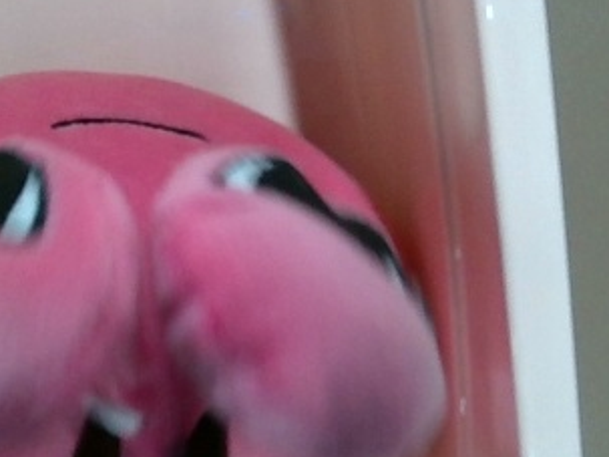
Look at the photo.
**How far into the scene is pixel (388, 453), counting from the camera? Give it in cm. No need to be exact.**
15 cm.

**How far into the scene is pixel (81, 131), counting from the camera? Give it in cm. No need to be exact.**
16 cm.

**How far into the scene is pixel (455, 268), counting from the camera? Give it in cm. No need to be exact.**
18 cm.

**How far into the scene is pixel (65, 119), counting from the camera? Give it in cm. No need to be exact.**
16 cm.

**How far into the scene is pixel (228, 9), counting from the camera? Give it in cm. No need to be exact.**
24 cm.

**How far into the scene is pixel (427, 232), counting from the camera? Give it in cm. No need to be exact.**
19 cm.

